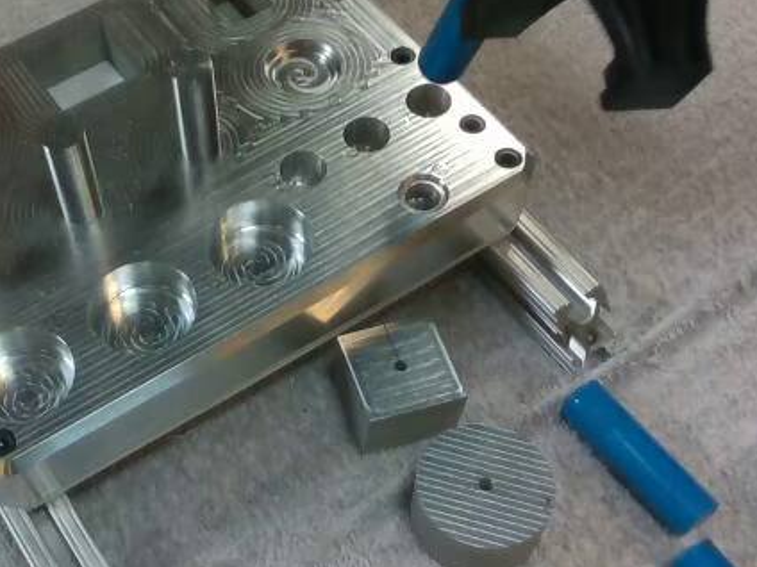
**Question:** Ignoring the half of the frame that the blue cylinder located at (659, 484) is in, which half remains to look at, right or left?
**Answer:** left

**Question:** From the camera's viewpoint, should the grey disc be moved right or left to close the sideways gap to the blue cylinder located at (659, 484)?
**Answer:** right

